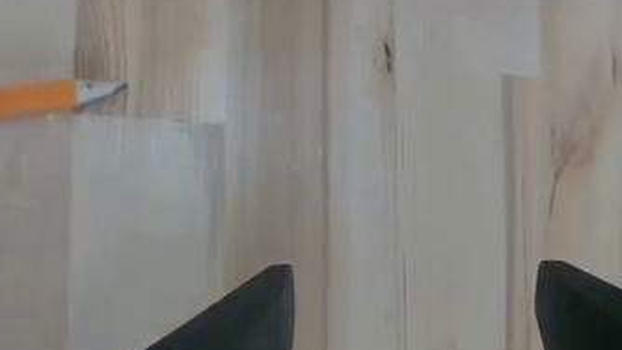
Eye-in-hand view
- Looking at this photo, is the point at (356,308) or the point at (518,10) farther from where the picture was taken?
(A) the point at (356,308) (B) the point at (518,10)
- (B)
- Find the distance between the point at (49,26) and the camera.
(A) 17 centimetres (B) 12 centimetres
- (A)
- Please determine whether the point at (598,224) is closer to the camera than the point at (386,80).
(A) Yes (B) No
- (B)
- At what distance from the camera does the point at (550,228) appear?
(A) 14 centimetres (B) 24 centimetres
- (B)
- Please tell me the depth of the point at (410,263) as seen from the camera.
(A) 99 centimetres (B) 22 centimetres (C) 46 centimetres
- (B)
